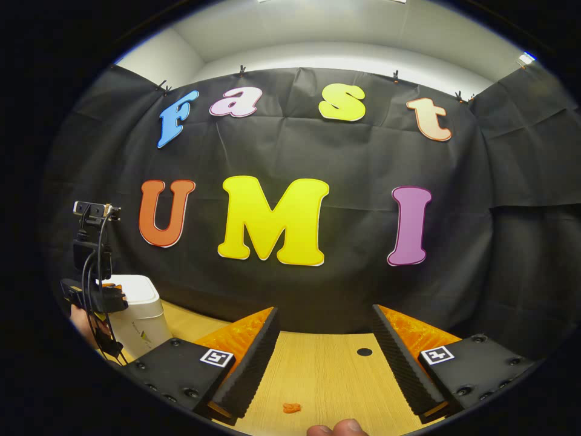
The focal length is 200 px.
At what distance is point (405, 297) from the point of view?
544mm

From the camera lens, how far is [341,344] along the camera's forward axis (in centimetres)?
54.2

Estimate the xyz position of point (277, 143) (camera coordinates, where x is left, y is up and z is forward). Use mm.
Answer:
(55, 296, 640)

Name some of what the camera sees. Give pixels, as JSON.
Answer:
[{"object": "small orange scrap", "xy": [292, 407]}, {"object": "bin", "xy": [140, 317]}, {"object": "wooden table", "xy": [325, 375]}]

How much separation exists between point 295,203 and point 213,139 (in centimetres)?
45.6

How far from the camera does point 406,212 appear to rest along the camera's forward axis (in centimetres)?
54.9

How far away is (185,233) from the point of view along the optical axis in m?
0.638

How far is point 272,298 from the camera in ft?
1.953

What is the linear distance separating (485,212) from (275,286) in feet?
3.004

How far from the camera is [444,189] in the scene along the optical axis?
545mm

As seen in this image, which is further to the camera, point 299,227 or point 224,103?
point 224,103

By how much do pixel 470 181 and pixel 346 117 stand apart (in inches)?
23.86

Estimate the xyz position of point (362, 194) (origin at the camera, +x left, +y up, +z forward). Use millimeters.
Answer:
(-226, 88, 581)

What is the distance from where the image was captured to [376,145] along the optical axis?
1.980 feet

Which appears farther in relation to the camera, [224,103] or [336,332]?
[224,103]

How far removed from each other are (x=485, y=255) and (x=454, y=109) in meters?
0.866

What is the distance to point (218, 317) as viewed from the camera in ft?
2.127
